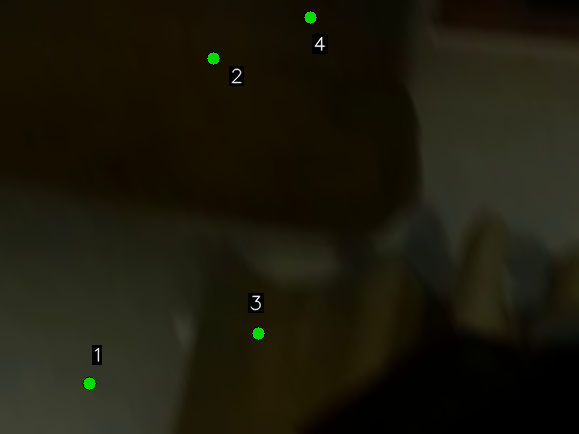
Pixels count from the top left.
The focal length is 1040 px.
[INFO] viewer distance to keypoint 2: 3.8 ft
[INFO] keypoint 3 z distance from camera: 4.5 ft
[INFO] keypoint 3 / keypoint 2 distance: 1.3 ft
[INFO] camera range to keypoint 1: 4.6 ft
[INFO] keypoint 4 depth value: 3.9 ft
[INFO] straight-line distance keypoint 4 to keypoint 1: 1.8 ft
